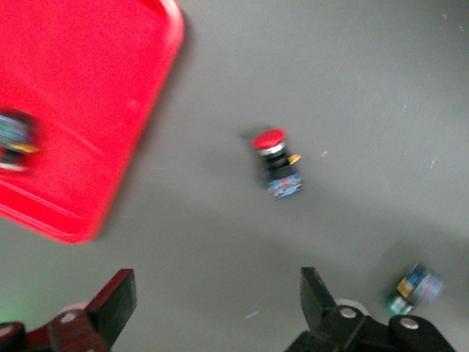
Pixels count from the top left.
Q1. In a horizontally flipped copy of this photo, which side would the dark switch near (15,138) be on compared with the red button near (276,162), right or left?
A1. right

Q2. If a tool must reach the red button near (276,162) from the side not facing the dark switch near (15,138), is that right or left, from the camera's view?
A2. right

